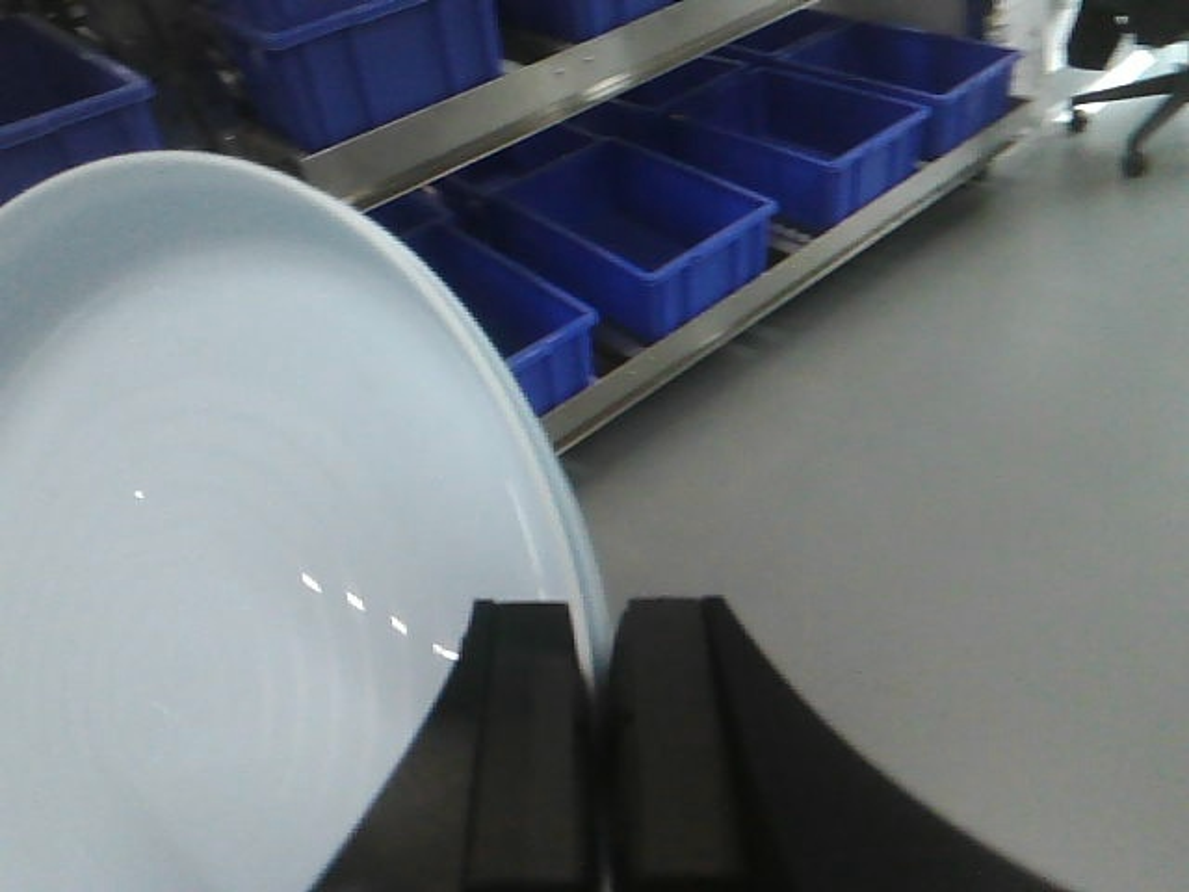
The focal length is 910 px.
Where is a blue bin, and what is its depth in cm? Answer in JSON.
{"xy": [327, 78], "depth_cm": 115.3}
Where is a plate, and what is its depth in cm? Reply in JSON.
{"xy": [274, 459], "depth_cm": 18.7}
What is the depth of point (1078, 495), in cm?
153.6
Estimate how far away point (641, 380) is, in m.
1.657
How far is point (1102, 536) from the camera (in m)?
1.454
